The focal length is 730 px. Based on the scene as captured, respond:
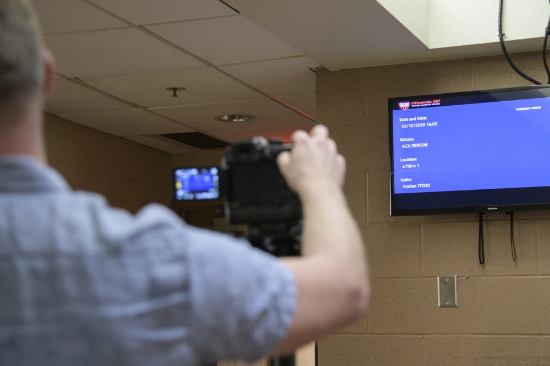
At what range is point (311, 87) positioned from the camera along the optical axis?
410 cm

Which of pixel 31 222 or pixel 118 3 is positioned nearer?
pixel 31 222

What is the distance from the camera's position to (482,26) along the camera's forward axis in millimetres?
3249

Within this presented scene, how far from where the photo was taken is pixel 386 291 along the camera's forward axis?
3499 mm

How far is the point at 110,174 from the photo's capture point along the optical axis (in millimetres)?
5386

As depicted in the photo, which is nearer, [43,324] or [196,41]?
[43,324]

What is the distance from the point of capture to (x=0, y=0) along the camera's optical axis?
0.69 meters

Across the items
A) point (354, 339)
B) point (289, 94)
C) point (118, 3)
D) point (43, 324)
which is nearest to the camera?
point (43, 324)

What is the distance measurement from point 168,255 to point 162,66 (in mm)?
3219

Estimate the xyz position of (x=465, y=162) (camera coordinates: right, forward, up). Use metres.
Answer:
(0.84, 3.22, 0.09)

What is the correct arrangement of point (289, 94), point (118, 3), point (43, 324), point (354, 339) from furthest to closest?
point (289, 94), point (354, 339), point (118, 3), point (43, 324)

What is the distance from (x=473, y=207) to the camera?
3204 millimetres

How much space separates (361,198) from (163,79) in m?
1.28

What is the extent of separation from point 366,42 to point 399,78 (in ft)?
1.24

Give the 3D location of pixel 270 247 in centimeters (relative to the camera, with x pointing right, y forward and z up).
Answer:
(-1, 106, -9)

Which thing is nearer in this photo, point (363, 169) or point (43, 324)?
point (43, 324)

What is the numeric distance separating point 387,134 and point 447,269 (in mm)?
717

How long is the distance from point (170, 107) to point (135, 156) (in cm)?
120

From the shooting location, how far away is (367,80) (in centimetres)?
366

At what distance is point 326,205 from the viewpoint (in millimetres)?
789

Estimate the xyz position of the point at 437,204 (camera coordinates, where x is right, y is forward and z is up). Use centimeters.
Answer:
(73, 327, -10)

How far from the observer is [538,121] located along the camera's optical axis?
10.2ft

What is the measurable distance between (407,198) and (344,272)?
265 centimetres
